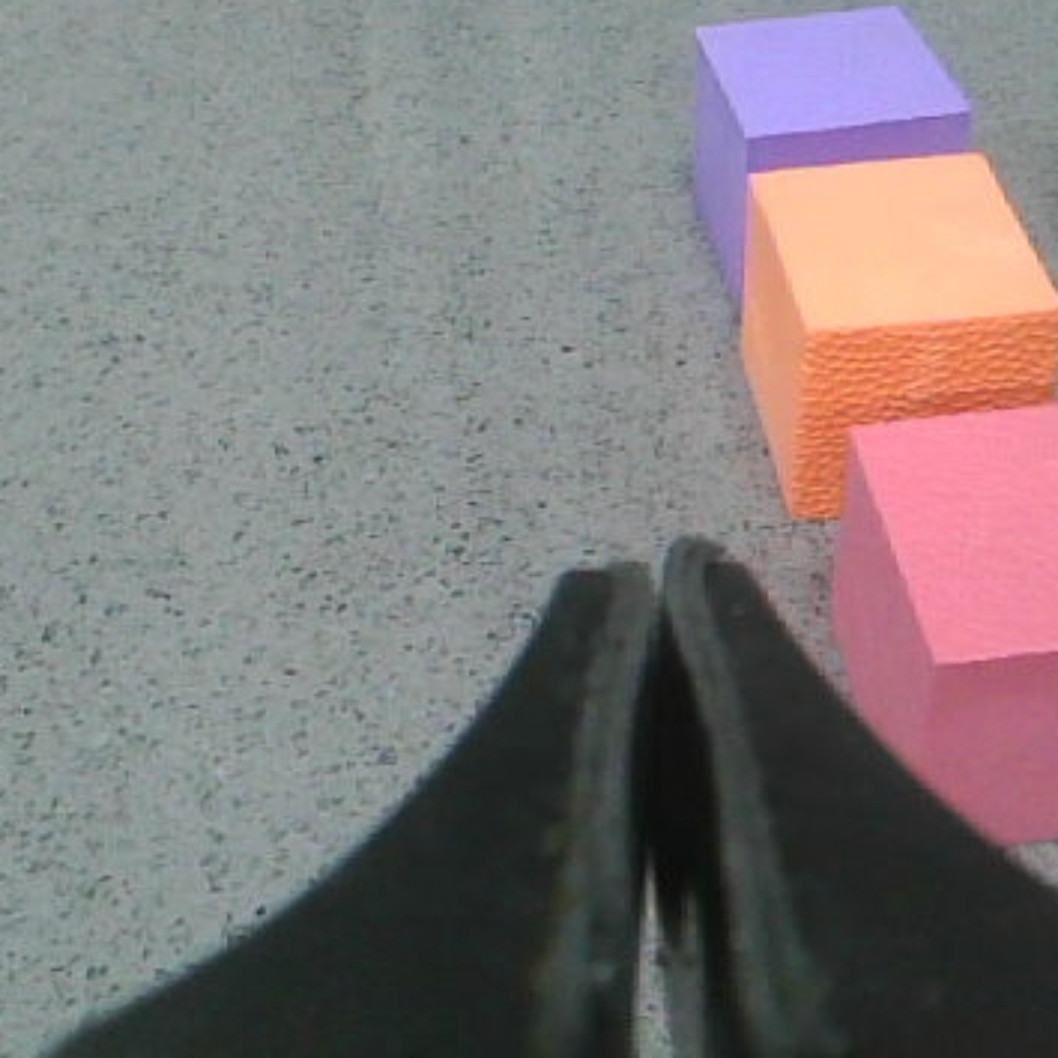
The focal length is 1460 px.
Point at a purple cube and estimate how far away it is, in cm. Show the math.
Pixel: (838, 88)
Opposite edges: (698, 178), (915, 34)
Size in the image = √((915 − 698)² + (178 − 34)²) = 260 px
Real size ≈ 7.3 cm
Distance from the camera = focal length × real size / size in the image = 1460 × 7.3 / 260 = 41.0 cm
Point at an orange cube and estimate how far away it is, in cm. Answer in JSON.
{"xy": [904, 300], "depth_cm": 31.8}
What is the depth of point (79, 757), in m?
0.30
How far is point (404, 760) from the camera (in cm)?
29.9
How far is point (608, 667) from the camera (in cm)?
9.6
